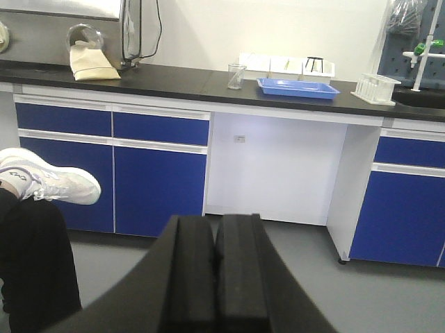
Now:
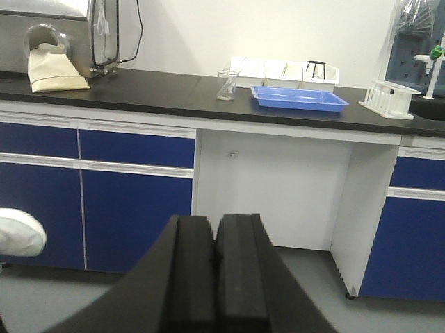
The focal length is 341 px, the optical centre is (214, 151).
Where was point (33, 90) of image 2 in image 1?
[76, 79]
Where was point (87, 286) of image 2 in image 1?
[115, 247]
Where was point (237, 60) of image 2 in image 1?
[245, 56]
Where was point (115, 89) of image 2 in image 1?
[141, 79]
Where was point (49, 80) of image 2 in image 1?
[87, 70]
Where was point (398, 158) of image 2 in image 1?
[380, 137]
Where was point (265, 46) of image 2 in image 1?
[270, 43]
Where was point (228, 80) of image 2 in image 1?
[237, 73]
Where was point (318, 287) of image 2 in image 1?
[314, 254]
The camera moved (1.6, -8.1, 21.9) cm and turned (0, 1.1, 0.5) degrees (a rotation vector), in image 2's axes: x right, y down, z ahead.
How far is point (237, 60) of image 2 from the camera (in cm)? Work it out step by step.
Match in image 1: (245, 56)
Lens distortion: small
Corrected for the turn = (245, 56) rotated by (0, -1.1, -0.5) degrees = (238, 56)
Shift in y = 56 − 60 = -4 px, too small to triangulate
Depth by eye ≈ 169.0 cm
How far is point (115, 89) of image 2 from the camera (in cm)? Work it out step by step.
Match in image 1: (141, 79)
Lens distortion: small
Corrected for the turn = (141, 79) rotated by (0, -1.1, -0.5) degrees = (133, 79)
Shift in x = 133 − 115 = 18 px
Pixels from centre = 133 − 214 = -81 px
Depth = (focal length × move right − pixels from centre × move ahead) ÷ shift = (341 × 1.6 − (-81) × 21.9) ÷ 18 = (545.6 − (-1773.9)) ÷ 18 = 2319.5 ÷ 18 = 128.9 cm
